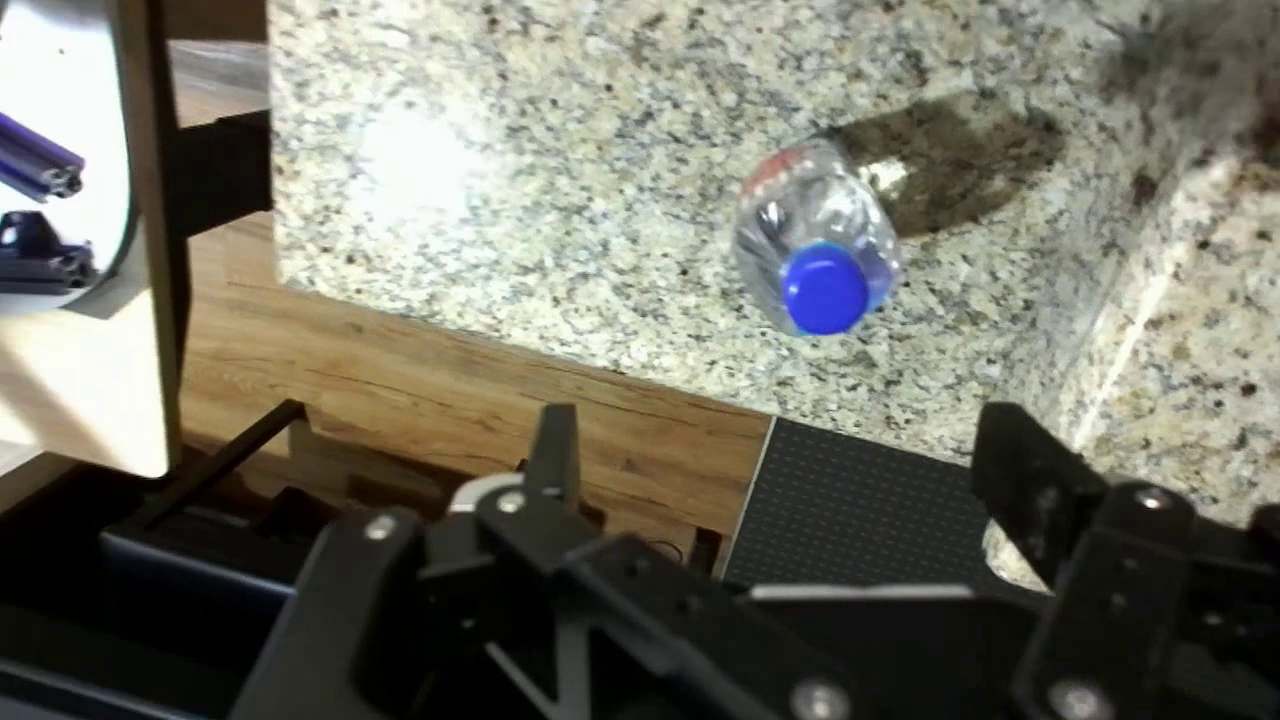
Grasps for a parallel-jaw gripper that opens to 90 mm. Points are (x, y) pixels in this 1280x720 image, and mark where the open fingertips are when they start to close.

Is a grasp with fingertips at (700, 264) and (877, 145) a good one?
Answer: No

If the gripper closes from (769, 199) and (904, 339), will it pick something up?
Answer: Yes

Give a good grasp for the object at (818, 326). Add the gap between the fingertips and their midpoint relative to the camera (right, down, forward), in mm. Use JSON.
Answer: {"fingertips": [[747, 295], [890, 204]], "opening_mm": 64, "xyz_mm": [67, -43, 286]}

